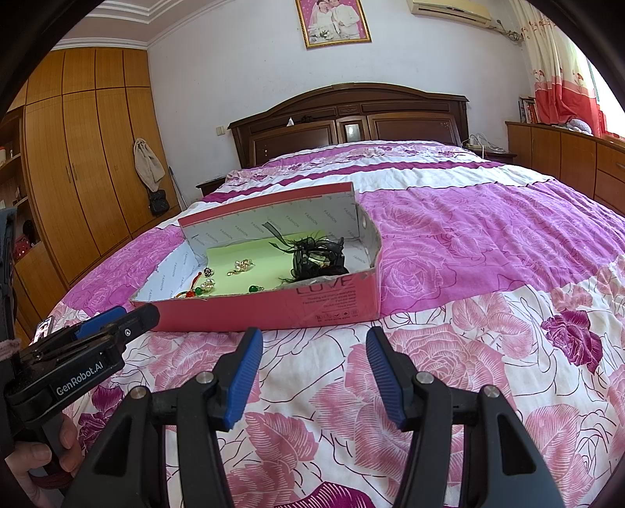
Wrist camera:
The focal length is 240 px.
1. whether point (434, 397) is farther from the viewer than point (179, 183)
Reply YES or NO.
NO.
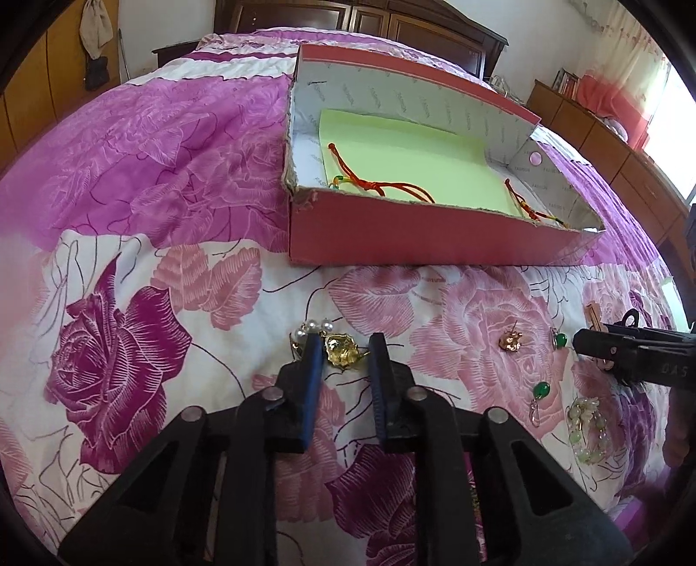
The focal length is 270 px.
2. whether point (465, 439) is farther from the viewer than point (556, 182)
Reply YES or NO.
NO.
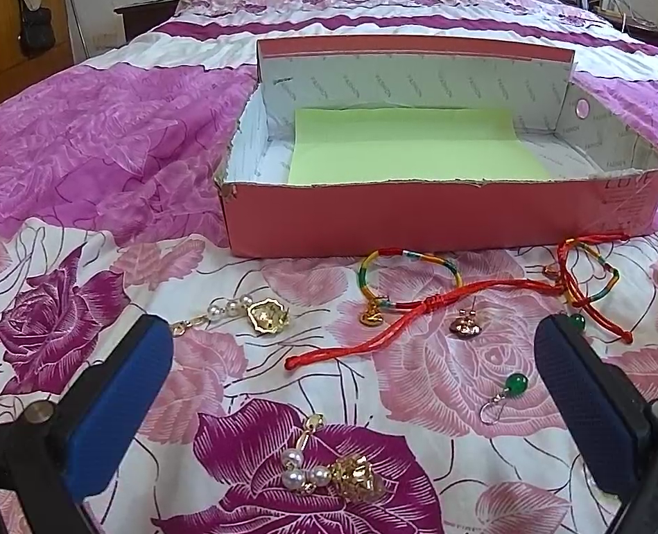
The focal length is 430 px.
3. whether point (221, 519) is farther from the viewer than point (579, 108)
Reply YES or NO.
NO.
